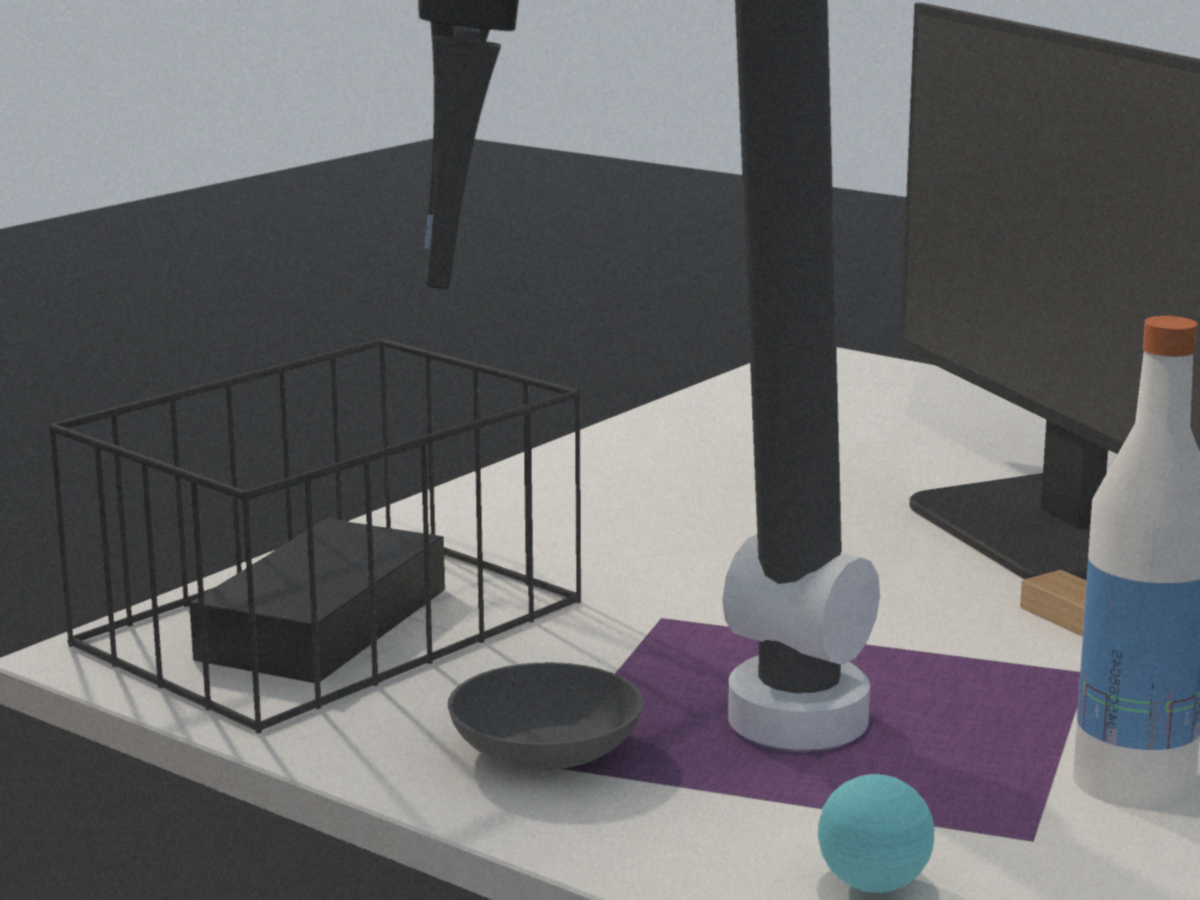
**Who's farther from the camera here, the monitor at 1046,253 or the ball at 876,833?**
the monitor

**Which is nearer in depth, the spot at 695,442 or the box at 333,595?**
the box at 333,595

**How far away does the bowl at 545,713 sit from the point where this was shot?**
146 centimetres

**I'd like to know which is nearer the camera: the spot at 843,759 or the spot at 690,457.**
the spot at 843,759

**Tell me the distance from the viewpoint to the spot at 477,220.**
628 centimetres

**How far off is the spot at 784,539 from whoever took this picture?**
138 centimetres

